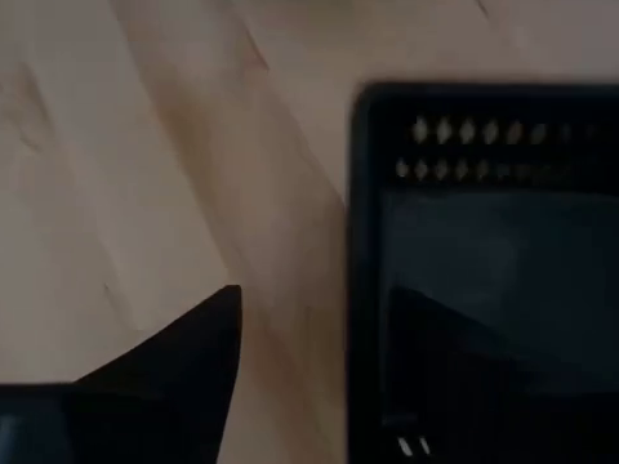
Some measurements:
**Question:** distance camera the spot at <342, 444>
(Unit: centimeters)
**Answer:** It's 15.9 cm away.

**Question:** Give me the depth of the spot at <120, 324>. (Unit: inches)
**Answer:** I'd say 6.5 in.

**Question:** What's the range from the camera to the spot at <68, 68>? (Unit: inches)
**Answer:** Maybe 7.4 in.

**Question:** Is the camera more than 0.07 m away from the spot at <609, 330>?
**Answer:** yes

